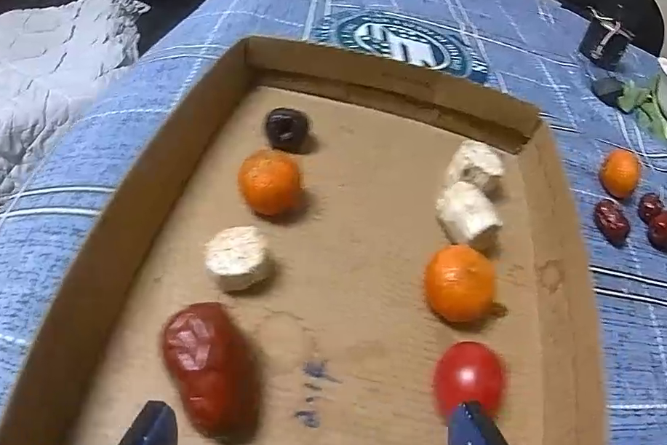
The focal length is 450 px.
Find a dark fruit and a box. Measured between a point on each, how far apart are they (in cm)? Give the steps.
Dark fruit: pixel (287, 127), depth ≈ 22.5 cm
Box: pixel (573, 296), depth ≈ 17.9 cm
Gap in the image plane ≈ 15.9 cm
Depth gap = 22.5 - 17.9 = 4.6 cm
Distance = √(gap in the image plane² + depth gap²) = √(15.9² + 4.6²) = 16.6 cm
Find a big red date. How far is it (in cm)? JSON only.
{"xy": [211, 369], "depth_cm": 14.0}
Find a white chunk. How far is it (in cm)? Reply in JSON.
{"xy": [238, 258], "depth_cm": 17.4}
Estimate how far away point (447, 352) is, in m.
0.158
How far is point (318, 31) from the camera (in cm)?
32.8
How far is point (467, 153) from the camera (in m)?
0.222
